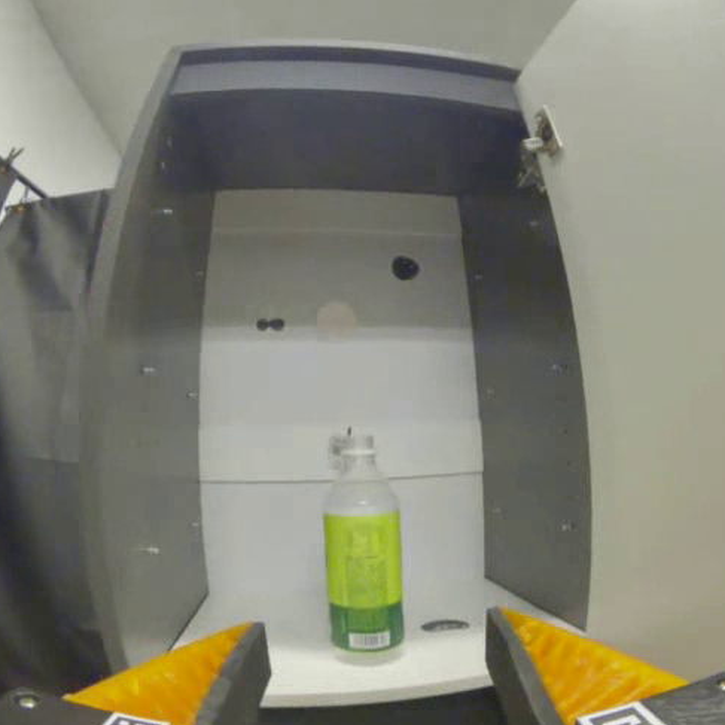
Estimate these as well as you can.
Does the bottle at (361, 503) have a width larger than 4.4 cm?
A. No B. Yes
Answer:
B
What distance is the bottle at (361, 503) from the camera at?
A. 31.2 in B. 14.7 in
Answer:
B
